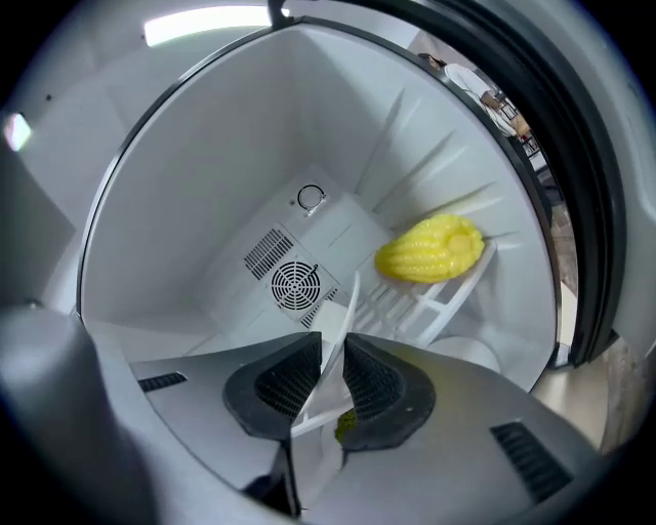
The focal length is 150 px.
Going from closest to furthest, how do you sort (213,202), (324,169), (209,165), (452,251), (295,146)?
(452,251) → (209,165) → (213,202) → (295,146) → (324,169)

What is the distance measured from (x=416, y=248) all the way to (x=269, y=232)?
0.22 m

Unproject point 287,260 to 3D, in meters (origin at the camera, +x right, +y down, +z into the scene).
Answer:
(-0.070, 0.005, 0.251)

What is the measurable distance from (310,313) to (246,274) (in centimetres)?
13.0

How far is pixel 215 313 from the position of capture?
0.810 ft

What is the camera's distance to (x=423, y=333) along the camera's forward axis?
0.09 m

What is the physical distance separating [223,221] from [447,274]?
26.0 cm

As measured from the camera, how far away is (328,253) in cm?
25.2

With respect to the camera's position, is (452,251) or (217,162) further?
(217,162)

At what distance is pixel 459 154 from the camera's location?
7.2cm

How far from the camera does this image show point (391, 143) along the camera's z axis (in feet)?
0.36

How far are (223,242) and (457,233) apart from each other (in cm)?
29.6

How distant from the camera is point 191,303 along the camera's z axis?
222 mm

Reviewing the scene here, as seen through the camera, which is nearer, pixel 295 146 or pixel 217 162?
pixel 217 162

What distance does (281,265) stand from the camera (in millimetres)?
251

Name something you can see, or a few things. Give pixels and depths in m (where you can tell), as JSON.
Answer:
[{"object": "plate", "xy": [347, 309]}, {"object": "white wire shelf", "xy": [438, 305]}, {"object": "open fridge", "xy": [206, 186], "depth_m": 0.128}, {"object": "round fan grille", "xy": [295, 284], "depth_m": 0.247}]

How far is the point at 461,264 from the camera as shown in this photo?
80mm

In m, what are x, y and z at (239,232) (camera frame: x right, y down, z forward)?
(-0.155, -0.044, 0.241)
